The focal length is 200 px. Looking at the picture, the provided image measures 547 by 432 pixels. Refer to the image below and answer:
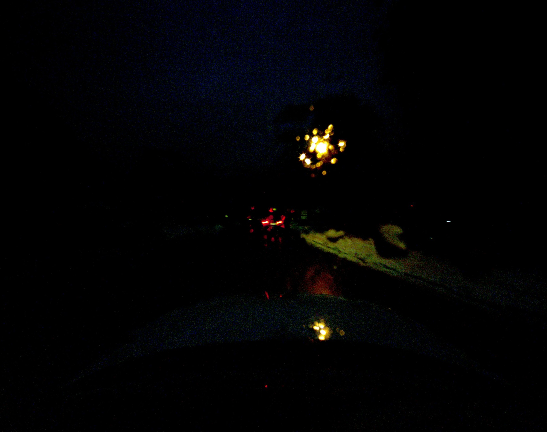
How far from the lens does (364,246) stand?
8848mm

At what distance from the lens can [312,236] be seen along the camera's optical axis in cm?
1455

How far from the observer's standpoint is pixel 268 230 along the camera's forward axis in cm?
1813

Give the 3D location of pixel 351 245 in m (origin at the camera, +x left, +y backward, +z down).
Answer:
(-3.31, -9.15, 1.36)

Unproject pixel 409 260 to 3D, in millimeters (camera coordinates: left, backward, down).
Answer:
(-4014, -6200, 1361)

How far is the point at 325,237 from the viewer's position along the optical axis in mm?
12881

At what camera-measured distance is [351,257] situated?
726 cm

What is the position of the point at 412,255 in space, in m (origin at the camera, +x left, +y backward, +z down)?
(-4.40, -6.65, 1.31)

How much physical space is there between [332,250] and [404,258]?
2.80 metres

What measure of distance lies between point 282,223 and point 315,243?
748cm

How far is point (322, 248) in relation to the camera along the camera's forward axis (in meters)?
9.41

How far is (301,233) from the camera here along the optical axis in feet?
56.0

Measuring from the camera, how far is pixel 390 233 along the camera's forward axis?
9.32 m

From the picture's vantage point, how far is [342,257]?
7.61m
